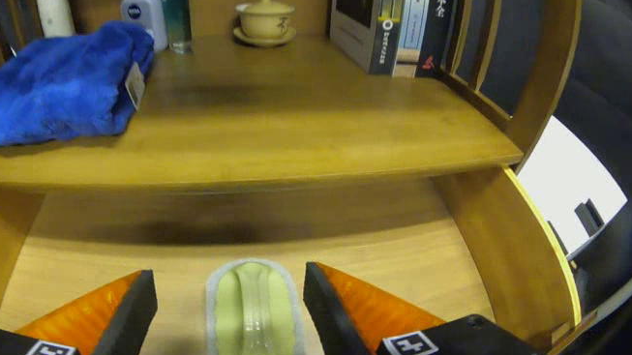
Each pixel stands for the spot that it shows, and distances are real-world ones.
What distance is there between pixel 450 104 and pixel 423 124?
0.077m

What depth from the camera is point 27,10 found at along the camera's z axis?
22.4cm

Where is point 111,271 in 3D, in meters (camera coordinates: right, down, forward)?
(-0.193, 0.114, 0.254)

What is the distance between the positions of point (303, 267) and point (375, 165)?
137mm

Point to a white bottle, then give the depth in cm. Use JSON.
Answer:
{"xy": [53, 0], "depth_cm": 24.4}

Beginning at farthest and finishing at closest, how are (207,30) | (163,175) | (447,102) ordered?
(207,30) > (447,102) > (163,175)

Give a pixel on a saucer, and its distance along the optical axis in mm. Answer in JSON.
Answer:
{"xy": [264, 42], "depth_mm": 410}

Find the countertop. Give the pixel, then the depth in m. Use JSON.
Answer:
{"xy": [277, 126], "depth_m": 0.268}

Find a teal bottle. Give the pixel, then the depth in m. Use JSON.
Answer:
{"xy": [175, 6], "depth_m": 0.336}

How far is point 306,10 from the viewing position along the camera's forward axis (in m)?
0.471

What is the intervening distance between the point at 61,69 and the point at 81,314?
0.266m

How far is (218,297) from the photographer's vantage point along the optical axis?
236mm

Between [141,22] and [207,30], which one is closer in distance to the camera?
[141,22]

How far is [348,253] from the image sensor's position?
0.322 meters

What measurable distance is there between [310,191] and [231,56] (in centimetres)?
23.3

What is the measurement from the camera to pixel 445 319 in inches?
10.73

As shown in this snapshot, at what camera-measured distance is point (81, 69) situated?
203 mm

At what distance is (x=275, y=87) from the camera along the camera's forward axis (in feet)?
1.068

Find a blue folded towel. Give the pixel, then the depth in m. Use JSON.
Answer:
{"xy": [53, 86], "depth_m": 0.178}

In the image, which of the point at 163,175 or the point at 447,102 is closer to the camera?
the point at 163,175

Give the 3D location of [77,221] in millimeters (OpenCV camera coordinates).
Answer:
(-264, 67, 284)

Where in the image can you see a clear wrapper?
(255,318)

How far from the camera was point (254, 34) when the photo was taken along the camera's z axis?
404mm
